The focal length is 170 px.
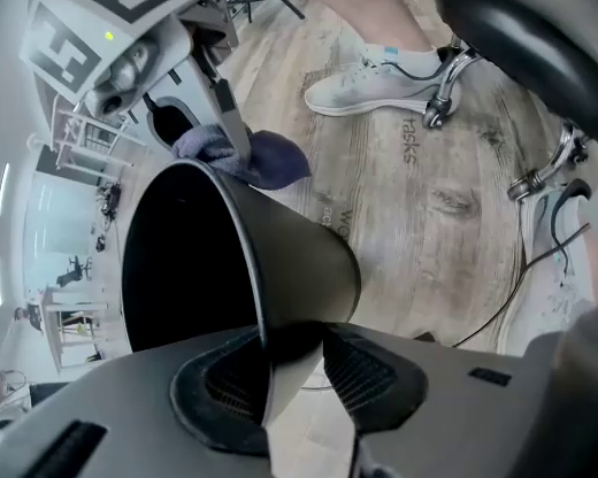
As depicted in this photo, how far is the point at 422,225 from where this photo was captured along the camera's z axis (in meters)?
0.248

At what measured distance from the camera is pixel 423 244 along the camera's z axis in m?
0.244

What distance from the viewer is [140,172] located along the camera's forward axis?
3.067 ft

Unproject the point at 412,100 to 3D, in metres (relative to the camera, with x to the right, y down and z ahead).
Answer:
(0.207, -0.253, 0.234)

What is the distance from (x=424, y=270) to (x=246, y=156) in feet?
0.951

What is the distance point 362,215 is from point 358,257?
75mm

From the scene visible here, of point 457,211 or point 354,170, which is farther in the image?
point 354,170

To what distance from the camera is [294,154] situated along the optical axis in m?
0.153

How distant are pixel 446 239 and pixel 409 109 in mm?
262

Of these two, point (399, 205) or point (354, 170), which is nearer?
point (399, 205)

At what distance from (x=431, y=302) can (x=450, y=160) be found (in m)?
0.245

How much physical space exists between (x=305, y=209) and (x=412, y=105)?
0.295 m

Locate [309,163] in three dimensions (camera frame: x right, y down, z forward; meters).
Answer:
(0.023, -0.160, 0.351)

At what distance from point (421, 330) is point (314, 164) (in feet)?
1.196

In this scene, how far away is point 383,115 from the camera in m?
0.290

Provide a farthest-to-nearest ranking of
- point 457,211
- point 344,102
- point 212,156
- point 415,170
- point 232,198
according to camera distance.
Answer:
point 344,102 → point 415,170 → point 457,211 → point 212,156 → point 232,198

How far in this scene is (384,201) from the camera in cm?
27.9

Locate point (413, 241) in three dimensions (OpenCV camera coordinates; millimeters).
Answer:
(185, 5, 252)

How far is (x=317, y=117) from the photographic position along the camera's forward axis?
1.164 feet

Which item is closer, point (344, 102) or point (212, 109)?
point (212, 109)

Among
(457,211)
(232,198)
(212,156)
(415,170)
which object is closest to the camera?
(232,198)

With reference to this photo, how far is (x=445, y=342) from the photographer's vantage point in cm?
20.5

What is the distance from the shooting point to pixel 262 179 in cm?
14.4
